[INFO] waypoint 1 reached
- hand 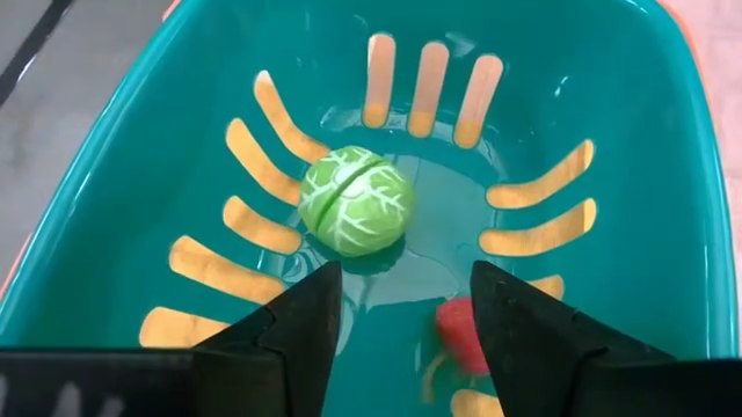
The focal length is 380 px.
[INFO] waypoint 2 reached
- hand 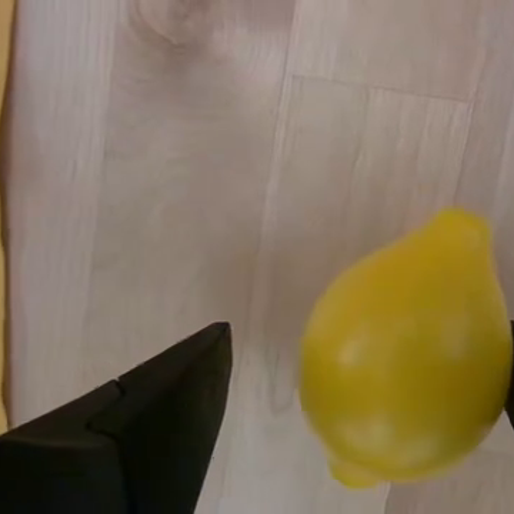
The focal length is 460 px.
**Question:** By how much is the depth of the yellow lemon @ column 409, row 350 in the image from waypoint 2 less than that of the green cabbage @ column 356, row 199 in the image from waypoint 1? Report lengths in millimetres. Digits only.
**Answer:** 55

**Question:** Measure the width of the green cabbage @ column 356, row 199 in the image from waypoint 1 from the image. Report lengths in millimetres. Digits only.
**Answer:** 47

